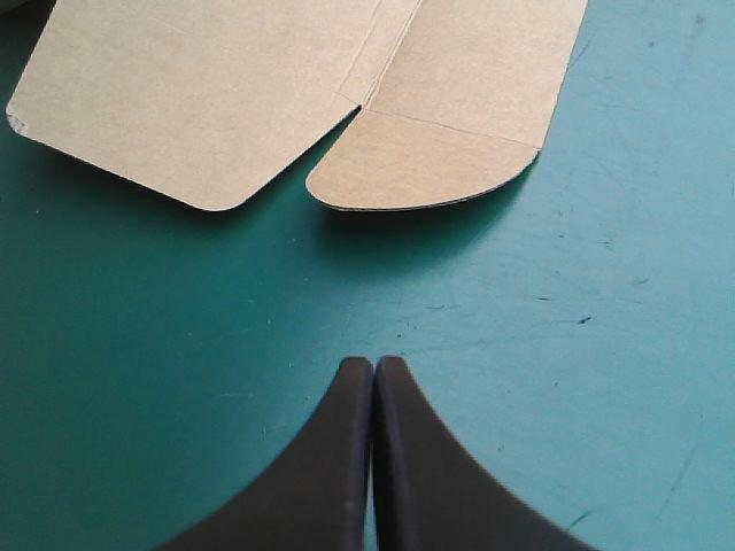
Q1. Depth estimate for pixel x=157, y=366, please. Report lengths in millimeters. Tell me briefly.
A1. The distance from the camera to pixel x=157, y=366 is 236 mm.

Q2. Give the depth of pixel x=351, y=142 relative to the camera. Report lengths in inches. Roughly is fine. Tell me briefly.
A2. The range from the camera to pixel x=351, y=142 is 11 in.

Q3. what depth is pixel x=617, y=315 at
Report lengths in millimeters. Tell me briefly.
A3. Along the camera's viewing axis, pixel x=617, y=315 is 240 mm out.

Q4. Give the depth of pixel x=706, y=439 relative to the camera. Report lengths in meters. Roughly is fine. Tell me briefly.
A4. The z-distance from the camera to pixel x=706, y=439 is 0.21 m.

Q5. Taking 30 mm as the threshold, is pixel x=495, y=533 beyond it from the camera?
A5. Yes

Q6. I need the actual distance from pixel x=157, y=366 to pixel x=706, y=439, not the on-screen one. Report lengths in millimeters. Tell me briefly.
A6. Measured in 3D, the distance from pixel x=157, y=366 to pixel x=706, y=439 is 215 mm.

